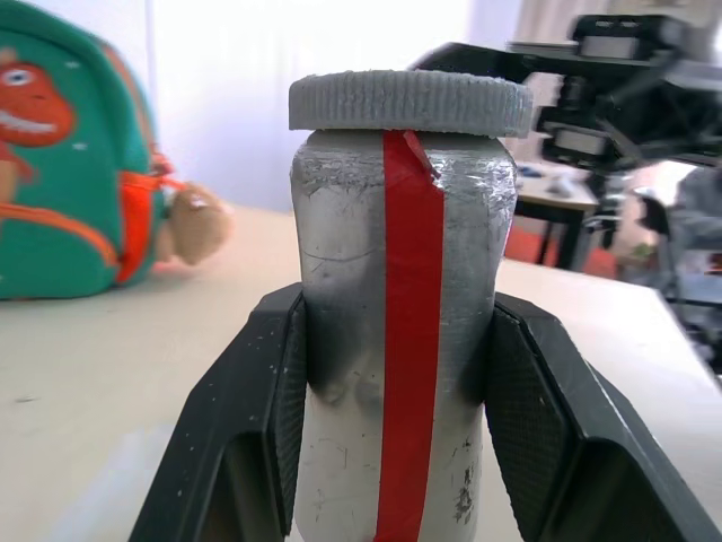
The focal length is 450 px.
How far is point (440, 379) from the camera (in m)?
0.08
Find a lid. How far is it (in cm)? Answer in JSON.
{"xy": [411, 102], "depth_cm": 7.0}
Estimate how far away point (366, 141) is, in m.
0.07
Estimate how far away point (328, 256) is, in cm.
7.8
